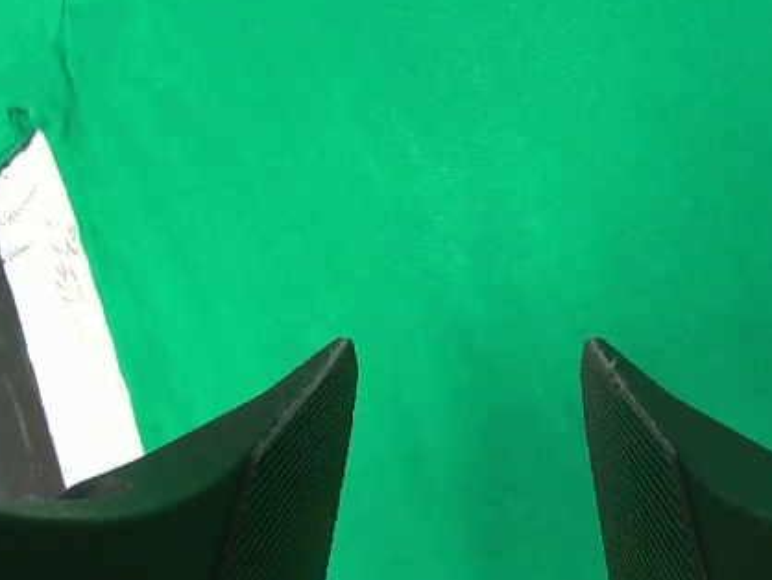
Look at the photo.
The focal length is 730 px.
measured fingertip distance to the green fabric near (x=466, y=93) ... 11.5 cm
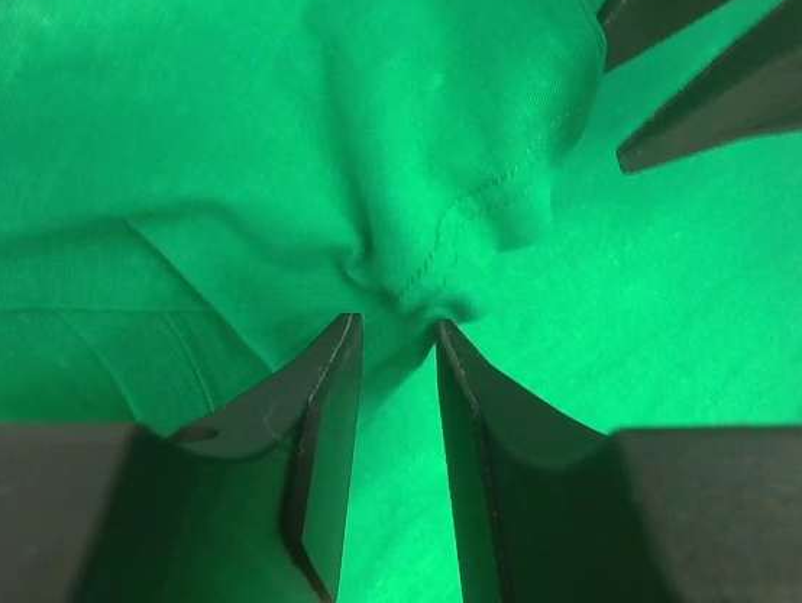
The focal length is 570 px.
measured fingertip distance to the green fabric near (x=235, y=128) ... 6.4 cm
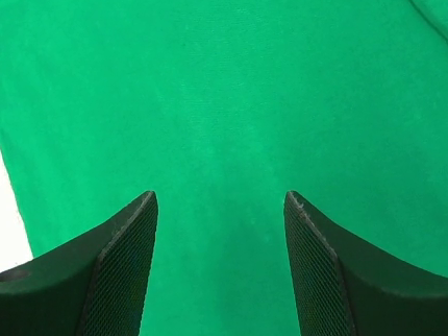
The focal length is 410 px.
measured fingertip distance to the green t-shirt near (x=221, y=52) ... 12.1 cm
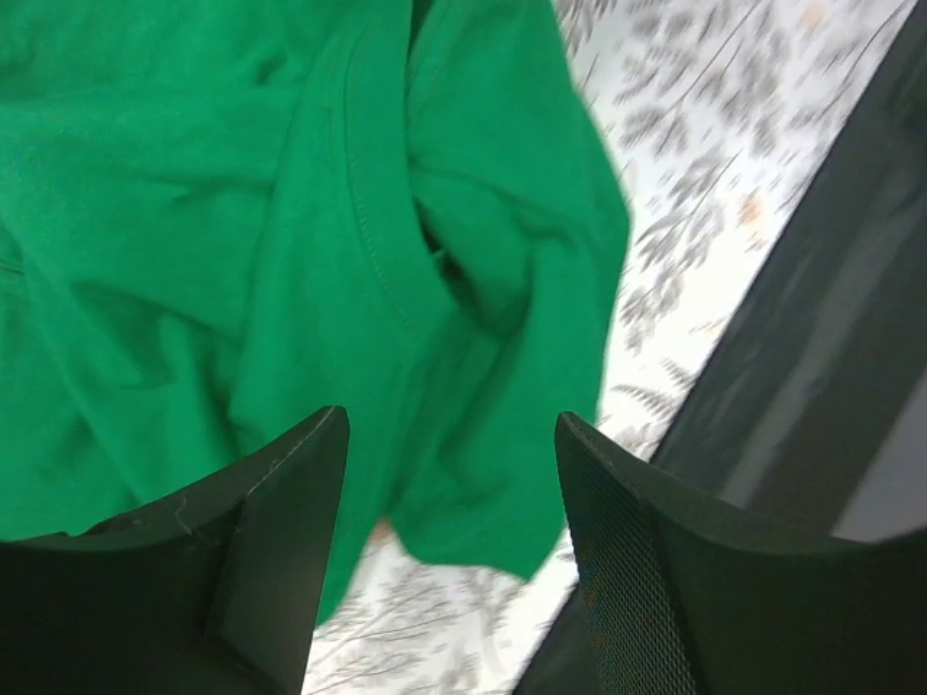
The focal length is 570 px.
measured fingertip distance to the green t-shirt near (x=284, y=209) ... 9.6 cm
